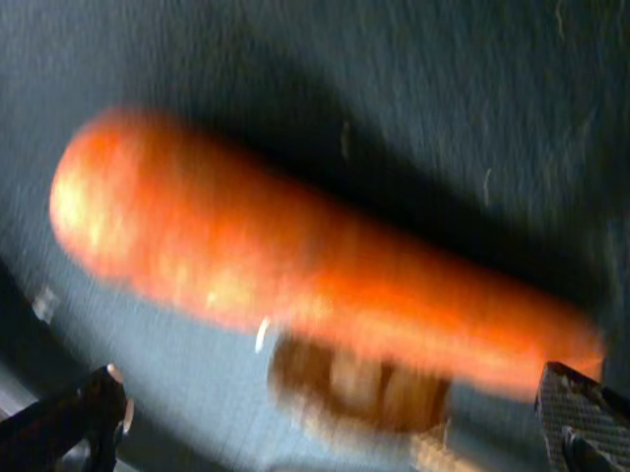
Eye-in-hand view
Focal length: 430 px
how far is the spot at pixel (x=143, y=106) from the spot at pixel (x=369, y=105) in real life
4.9 cm.

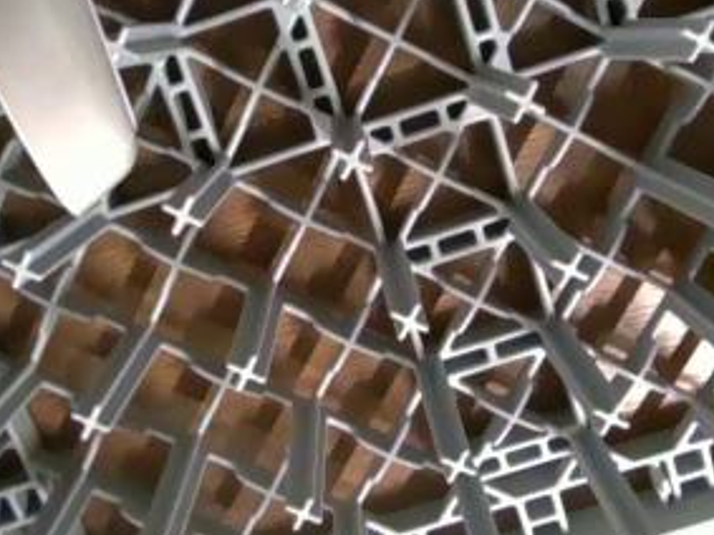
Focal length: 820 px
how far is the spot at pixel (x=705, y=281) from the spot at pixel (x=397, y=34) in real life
16.2 cm.

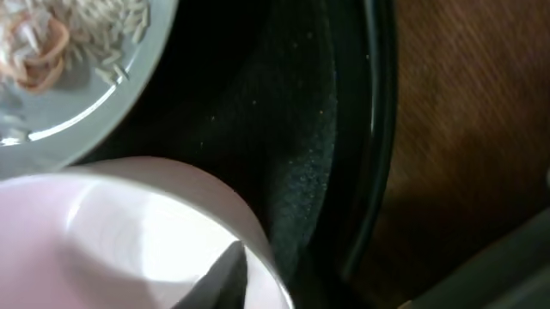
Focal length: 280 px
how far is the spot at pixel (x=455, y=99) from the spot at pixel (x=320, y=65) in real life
5.9 cm.

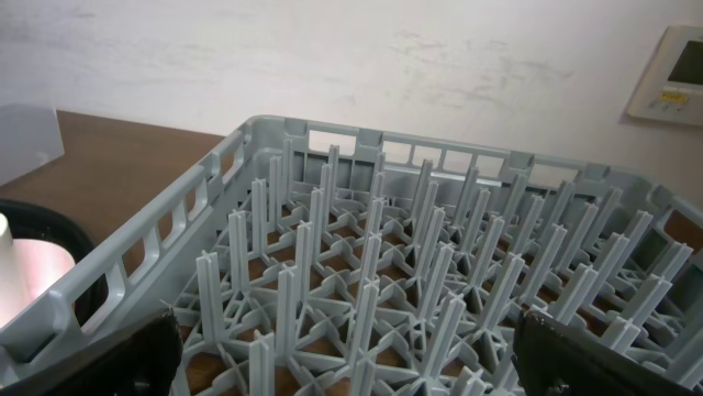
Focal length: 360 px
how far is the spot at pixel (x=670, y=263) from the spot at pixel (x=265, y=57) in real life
57.0 cm.

